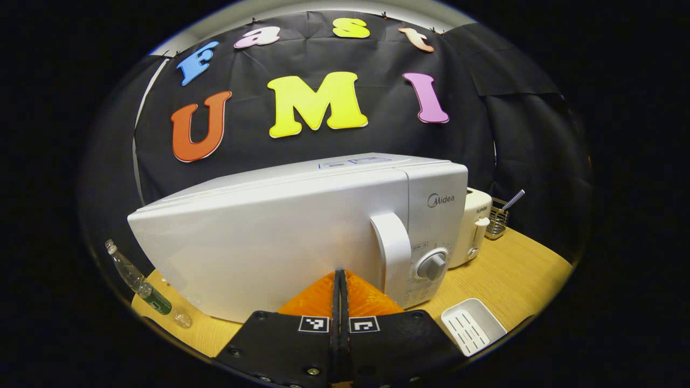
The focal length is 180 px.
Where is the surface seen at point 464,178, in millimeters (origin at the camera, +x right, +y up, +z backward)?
(111, 19, -128)

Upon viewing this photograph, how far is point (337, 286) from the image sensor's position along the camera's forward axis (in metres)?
0.108

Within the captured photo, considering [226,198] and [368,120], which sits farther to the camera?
[368,120]

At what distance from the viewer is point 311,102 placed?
1.655 ft

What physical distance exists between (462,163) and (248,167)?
2.805ft

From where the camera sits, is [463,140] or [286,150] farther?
[463,140]

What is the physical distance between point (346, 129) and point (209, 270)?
1.886 feet

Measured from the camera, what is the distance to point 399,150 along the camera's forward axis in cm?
58.8

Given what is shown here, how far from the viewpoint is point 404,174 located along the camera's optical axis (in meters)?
0.119

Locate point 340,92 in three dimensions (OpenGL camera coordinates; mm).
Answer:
(-6, 428, -514)

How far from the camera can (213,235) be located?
10.6 centimetres

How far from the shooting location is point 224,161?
0.478 m

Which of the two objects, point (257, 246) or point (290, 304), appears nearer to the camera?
point (290, 304)

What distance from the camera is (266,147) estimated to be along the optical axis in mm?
507

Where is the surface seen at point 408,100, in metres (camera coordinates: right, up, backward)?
(0.262, 0.434, -0.545)

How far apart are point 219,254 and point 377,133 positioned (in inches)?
23.54

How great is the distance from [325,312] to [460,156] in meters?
0.797

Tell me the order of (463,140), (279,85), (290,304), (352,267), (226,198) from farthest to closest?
(463,140), (279,85), (352,267), (226,198), (290,304)

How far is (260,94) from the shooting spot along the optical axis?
45.6cm

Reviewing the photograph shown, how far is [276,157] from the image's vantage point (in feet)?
1.716

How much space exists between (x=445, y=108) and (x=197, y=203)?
851 mm

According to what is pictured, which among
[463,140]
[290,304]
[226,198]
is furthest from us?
[463,140]
